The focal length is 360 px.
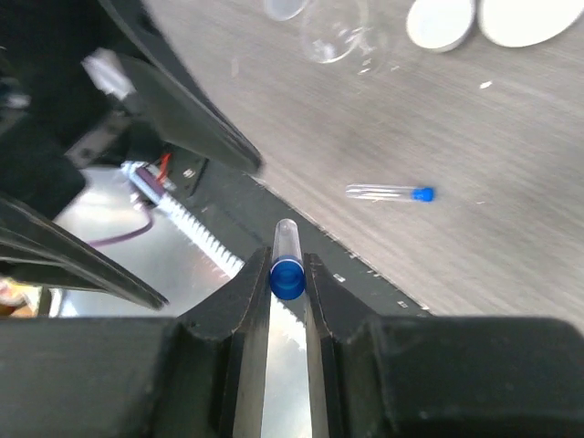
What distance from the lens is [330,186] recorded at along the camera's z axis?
0.375m

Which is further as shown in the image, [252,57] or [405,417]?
[252,57]

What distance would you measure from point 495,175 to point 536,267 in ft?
0.262

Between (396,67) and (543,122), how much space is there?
0.427 feet

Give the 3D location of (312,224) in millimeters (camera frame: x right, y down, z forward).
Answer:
(21, 7, 392)

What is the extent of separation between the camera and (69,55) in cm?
15.9

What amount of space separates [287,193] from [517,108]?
0.231 m

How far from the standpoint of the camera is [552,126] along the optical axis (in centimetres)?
26.8

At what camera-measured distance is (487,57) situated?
0.288 m

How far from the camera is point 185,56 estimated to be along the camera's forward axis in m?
0.479

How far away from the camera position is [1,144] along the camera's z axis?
0.145 meters

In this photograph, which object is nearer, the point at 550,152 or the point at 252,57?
the point at 550,152

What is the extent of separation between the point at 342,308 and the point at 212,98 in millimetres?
429

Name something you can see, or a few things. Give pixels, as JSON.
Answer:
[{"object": "thin clear blue-capped tube", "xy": [287, 249]}]

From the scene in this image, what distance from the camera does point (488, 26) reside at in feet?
0.879

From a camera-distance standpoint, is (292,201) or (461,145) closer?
(461,145)

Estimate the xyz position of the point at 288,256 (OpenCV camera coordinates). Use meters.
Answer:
(-0.002, 0.014, 0.133)

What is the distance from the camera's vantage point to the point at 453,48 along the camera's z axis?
0.985ft
